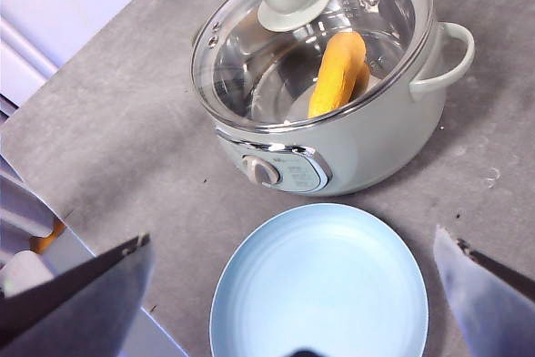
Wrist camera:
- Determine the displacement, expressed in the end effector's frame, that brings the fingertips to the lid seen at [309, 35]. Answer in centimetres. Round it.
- You'd move 1 cm right, 4 cm up and 40 cm forward.
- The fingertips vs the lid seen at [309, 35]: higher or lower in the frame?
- In the frame, the fingertips appear lower than the lid seen at [309, 35].
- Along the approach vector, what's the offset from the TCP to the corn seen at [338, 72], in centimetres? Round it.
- Something like 31 cm.
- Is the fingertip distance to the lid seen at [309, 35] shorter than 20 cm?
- No
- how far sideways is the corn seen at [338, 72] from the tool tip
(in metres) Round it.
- Looks like 0.04 m right.
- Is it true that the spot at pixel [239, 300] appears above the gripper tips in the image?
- No.
